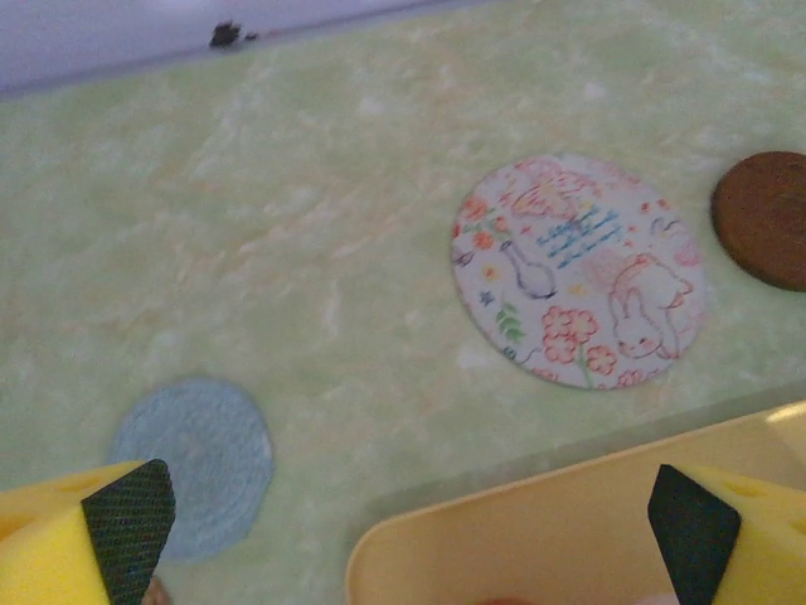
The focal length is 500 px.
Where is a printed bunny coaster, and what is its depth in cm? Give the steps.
Position in the image: (577, 271)
Opposite edges: (485, 178), (670, 363)
Size in the image = √((670 - 485)² + (363 - 178)²) = 262 px
Real size ≈ 18.3 cm
Depth = focal length · real size / size in the image = 500 · 18.3 / 262 = 34.9 cm
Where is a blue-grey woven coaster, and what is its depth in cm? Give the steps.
Position in the image: (203, 425)
Opposite edges: (158, 391), (241, 537)
Size in the image = √((241 - 158)² + (537 - 391)²) = 168 px
Real size ≈ 10.8 cm
Depth = focal length · real size / size in the image = 500 · 10.8 / 168 = 32.1 cm
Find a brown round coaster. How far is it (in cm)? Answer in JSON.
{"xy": [760, 198], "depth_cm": 35.8}
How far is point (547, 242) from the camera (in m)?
0.357
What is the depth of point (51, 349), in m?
0.337
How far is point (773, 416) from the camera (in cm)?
30.8
